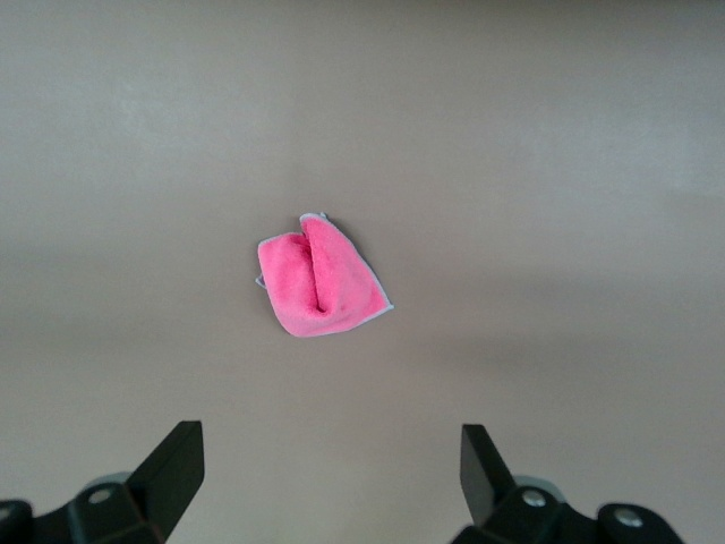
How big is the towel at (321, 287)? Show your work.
Physical size ≈ 13.9 cm
Endpoints: (291, 233), (345, 330)
Apparent size = √((345 − 291)² + (330 − 233)²) = 111 px
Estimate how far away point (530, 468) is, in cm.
61.9
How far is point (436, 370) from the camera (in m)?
0.59
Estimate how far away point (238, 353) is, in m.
0.58
